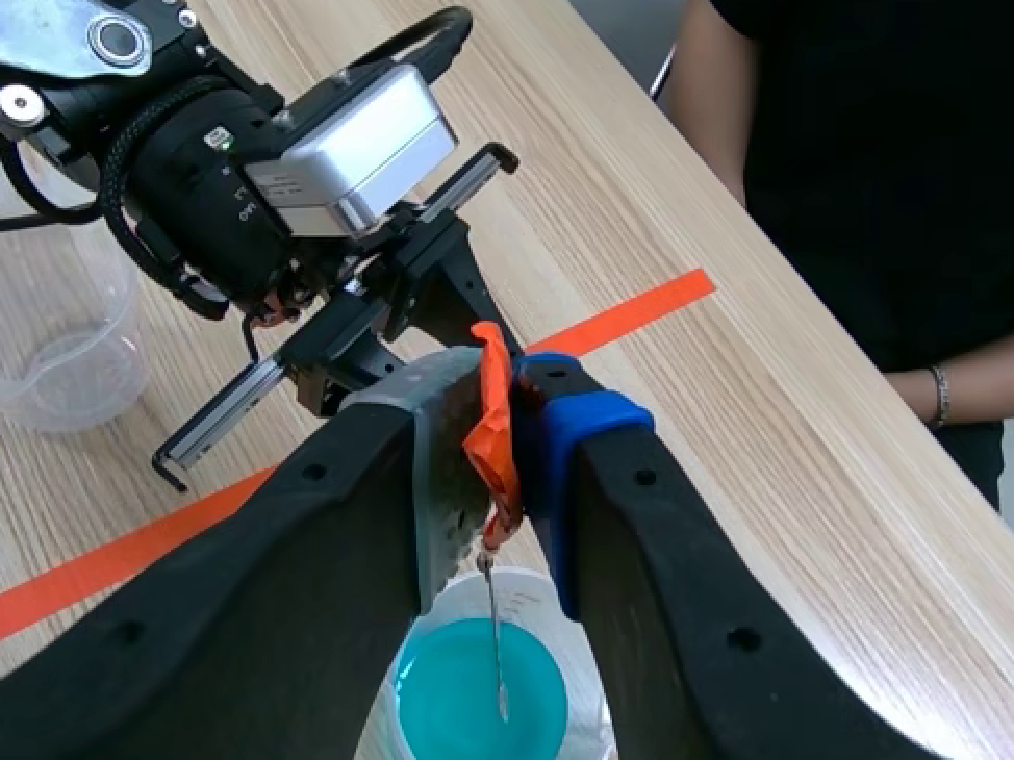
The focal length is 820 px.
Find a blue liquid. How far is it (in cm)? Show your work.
Location: (475, 754)
Edge pixels: (415, 754), (550, 656)
Apparent size = √((550 - 415)² + (754 - 656)²) = 167 px
True size ≈ 7.2 cm
Distance = focal length × true size / apparent size = 820 × 7.2 / 167 = 35.4 cm
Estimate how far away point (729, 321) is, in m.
0.54
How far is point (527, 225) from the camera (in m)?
0.54
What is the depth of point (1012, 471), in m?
1.44
